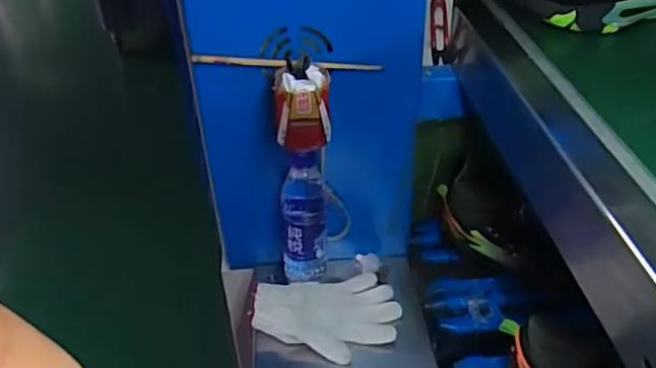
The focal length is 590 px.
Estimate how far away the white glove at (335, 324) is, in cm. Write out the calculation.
Endpoints: (251, 325), (401, 311)
Actual span: about 20.4 cm
Apparent span = sqrt((401 - 251)^2 + (325 - 311)^2) = 151 px
Depth = focal length * actual span / apparent span = 590 * 20.4 / 151 = 79.7 cm
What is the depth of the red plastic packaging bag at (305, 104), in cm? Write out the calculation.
Endpoints: (304, 56), (307, 151)
Actual span: about 11.5 cm
Apparent span = sqrt((307 - 304)^2 + (151 - 56)^2) = 95 px
Depth = focal length * actual span / apparent span = 590 * 11.5 / 95 = 71.4 cm
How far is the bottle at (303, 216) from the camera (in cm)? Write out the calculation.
Endpoints: (300, 153), (305, 282)
Actual span: about 18.0 cm
Apparent span = sqrt((305 - 300)^2 + (282 - 153)^2) = 129 px
Depth = focal length * actual span / apparent span = 590 * 18.0 / 129 = 82.3 cm
